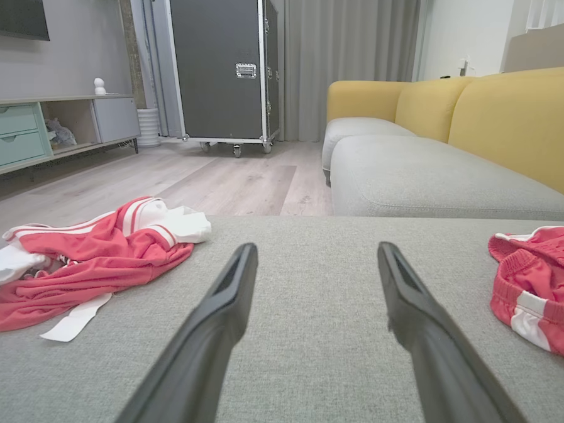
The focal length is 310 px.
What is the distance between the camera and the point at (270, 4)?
approximately 2.72 meters
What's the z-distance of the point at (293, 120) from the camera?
approximately 3.70 meters
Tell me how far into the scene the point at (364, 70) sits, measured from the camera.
approximately 3.44 meters
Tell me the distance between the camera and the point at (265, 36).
approximately 2.49 meters
